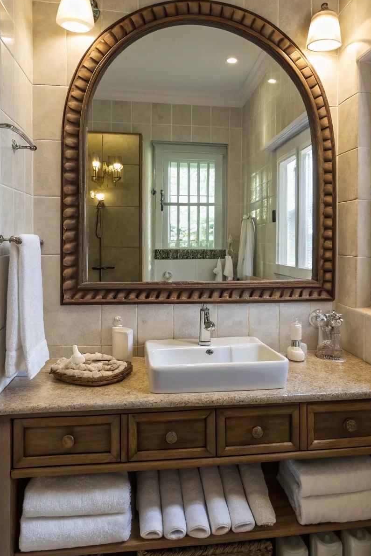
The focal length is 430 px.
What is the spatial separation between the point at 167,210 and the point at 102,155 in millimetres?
358

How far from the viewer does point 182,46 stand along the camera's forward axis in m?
1.83

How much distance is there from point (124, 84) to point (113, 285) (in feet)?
2.80

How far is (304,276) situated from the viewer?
6.36ft

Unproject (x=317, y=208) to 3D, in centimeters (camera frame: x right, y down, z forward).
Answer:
(60, -32, 192)

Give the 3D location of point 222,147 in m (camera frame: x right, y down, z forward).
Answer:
(0.16, -0.57, 1.85)

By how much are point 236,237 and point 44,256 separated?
2.67 ft

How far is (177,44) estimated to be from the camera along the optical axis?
1.83m

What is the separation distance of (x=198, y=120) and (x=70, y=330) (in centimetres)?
105

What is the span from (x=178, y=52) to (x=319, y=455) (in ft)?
5.53

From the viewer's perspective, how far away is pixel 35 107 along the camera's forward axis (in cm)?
179

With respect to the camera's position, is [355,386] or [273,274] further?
[273,274]

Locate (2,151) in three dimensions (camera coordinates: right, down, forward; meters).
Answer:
(-0.59, -0.41, 1.41)

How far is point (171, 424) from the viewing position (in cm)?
143

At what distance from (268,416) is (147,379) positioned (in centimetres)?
45

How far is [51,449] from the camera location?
140 cm

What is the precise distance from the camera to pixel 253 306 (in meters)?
1.92

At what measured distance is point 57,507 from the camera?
1389mm

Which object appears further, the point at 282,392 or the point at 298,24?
the point at 298,24

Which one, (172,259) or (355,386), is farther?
(172,259)

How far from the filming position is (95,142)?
5.92 feet
